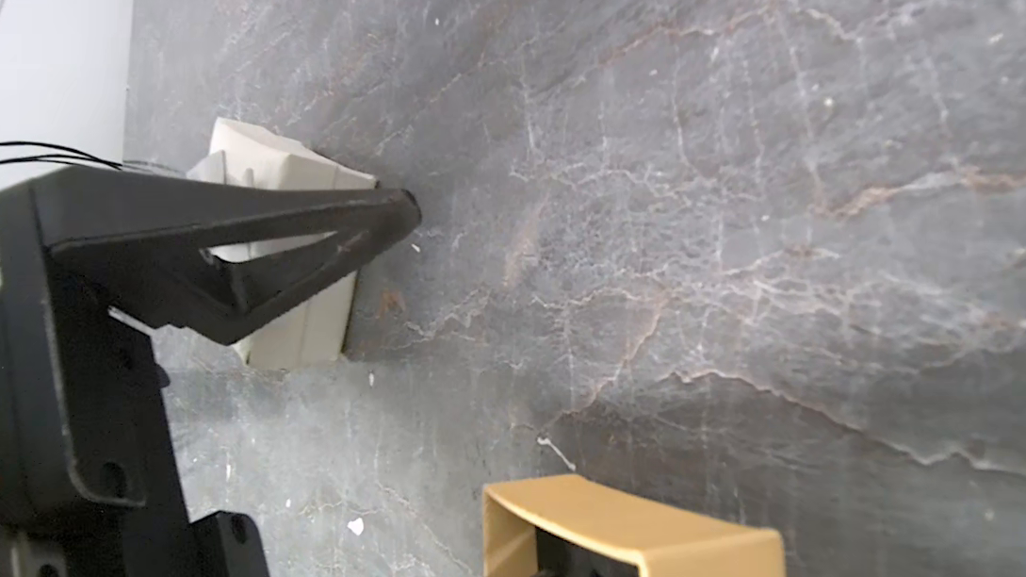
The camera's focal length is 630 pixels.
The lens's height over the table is 0.120 metres.
